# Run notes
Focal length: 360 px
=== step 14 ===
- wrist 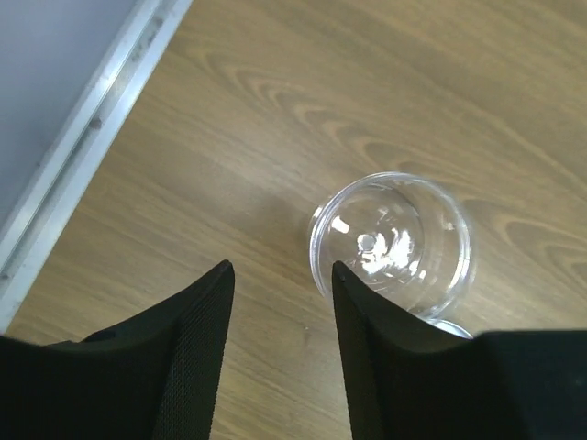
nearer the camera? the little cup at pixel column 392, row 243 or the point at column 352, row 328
The point at column 352, row 328
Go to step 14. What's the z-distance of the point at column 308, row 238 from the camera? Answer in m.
Approx. 0.238 m
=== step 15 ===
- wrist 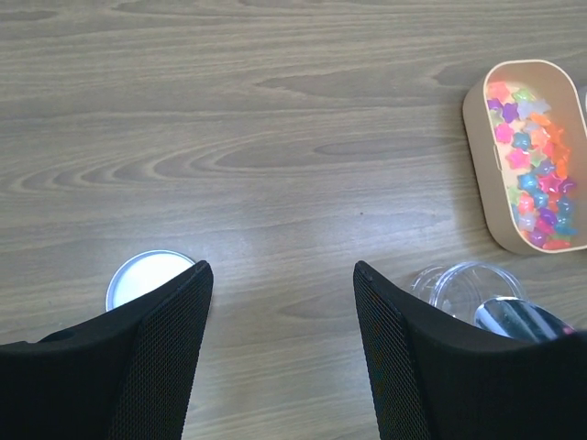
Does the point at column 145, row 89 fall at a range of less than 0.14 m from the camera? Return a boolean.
False
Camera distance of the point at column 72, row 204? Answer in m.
Approx. 0.317 m
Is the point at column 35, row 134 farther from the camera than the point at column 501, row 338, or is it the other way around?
The point at column 35, row 134
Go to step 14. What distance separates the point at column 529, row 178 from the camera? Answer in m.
Approx. 0.246 m
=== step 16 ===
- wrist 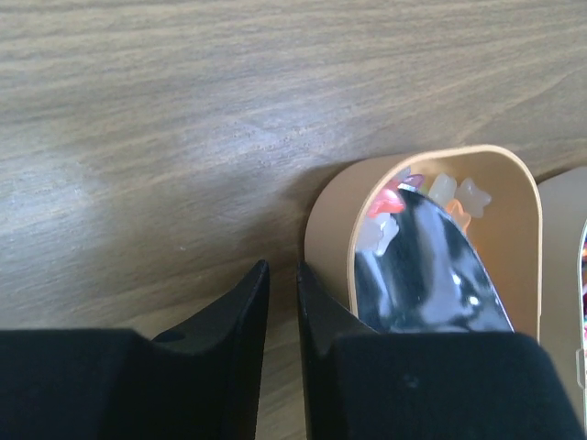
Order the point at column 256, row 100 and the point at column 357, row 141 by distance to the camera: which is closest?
The point at column 256, row 100
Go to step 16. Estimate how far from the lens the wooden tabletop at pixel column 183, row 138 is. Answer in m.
Approx. 0.133 m
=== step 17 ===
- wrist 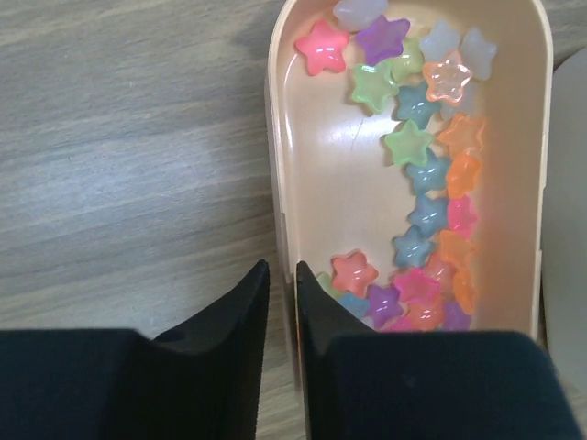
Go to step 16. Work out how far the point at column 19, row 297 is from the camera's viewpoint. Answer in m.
Approx. 0.118 m
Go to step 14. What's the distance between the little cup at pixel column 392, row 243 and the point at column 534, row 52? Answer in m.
Approx. 0.163 m
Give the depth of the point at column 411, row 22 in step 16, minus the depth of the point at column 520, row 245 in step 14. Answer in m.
-0.079 m
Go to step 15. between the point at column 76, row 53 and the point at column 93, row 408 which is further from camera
The point at column 76, row 53
